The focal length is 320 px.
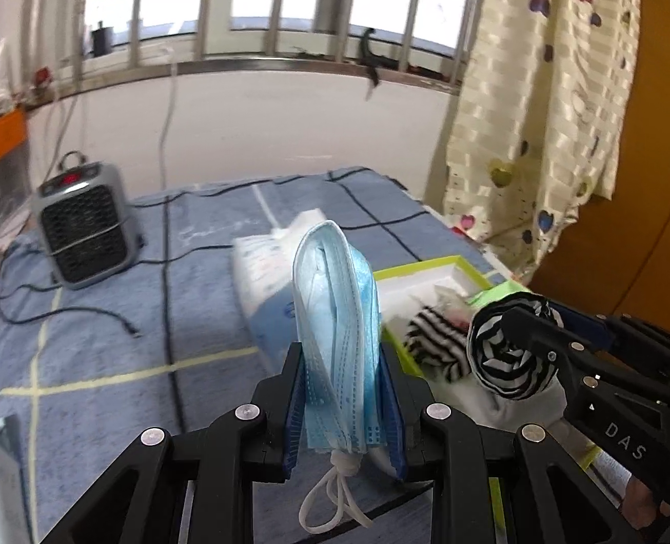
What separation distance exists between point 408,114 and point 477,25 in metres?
0.295

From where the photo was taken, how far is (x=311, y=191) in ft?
1.670

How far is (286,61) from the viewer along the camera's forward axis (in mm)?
505

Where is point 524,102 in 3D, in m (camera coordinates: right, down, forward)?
(0.401, -0.361, 0.513)

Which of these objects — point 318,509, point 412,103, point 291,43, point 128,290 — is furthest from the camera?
point 412,103

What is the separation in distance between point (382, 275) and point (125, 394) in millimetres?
272

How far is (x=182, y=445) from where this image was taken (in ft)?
0.216

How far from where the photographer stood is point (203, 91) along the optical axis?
19.45 inches

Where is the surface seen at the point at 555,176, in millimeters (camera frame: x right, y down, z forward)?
(436, -189, 493)

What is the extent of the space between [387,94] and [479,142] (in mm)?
232

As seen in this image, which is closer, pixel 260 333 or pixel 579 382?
pixel 579 382

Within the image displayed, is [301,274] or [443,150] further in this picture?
[443,150]

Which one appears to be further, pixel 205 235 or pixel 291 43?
pixel 291 43

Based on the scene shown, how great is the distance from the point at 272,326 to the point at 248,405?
0.141 meters

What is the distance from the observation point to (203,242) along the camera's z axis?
372 mm

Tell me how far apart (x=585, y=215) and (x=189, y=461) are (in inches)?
42.88

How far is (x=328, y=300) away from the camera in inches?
3.89

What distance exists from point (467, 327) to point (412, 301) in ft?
0.319

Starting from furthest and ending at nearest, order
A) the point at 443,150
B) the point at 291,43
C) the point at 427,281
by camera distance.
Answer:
the point at 443,150
the point at 291,43
the point at 427,281

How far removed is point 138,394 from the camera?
8.29 inches

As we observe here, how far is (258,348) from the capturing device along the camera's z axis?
0.244 meters

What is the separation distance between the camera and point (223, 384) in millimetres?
236

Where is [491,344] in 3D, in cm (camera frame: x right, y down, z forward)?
(8.9, 4.1, 16.1)
